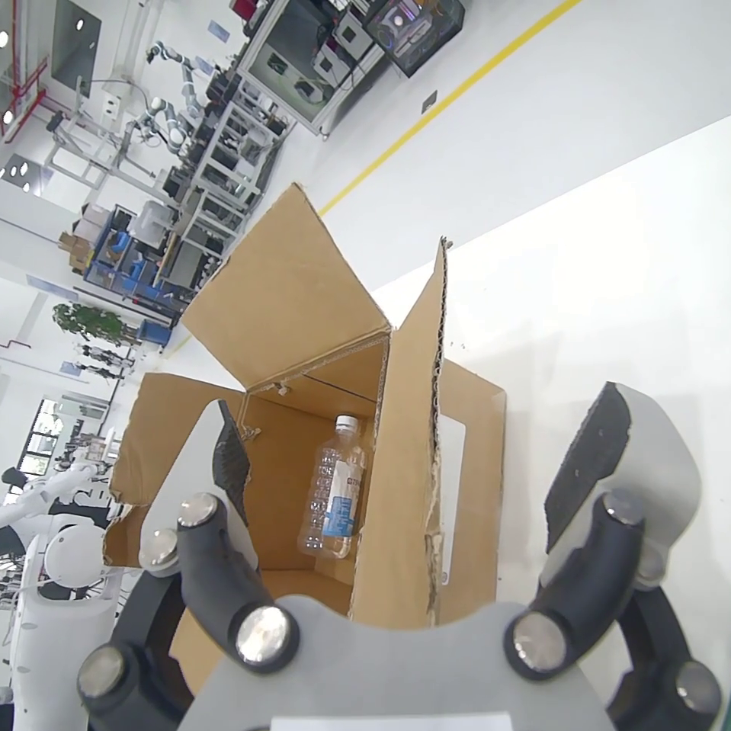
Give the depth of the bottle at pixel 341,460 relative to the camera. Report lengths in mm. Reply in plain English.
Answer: In camera coordinates, the bottle at pixel 341,460 has a depth of 471 millimetres.
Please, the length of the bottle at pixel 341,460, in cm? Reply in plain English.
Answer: The overall length of the bottle at pixel 341,460 works out to 17.6 centimetres.
